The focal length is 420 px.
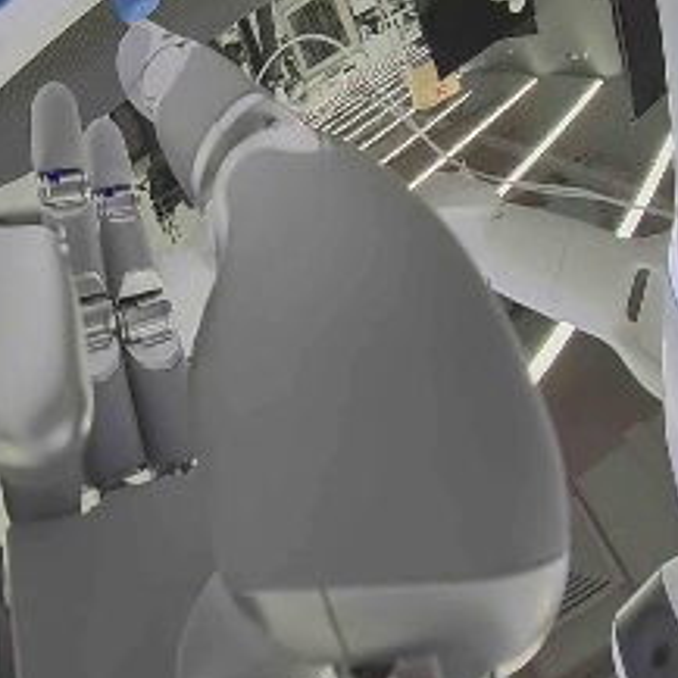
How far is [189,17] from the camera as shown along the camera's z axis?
1.140 feet

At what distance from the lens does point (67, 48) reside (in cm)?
22.6

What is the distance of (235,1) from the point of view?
0.41 metres

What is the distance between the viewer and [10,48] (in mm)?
158

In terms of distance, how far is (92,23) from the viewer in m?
0.22

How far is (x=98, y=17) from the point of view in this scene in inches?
8.53
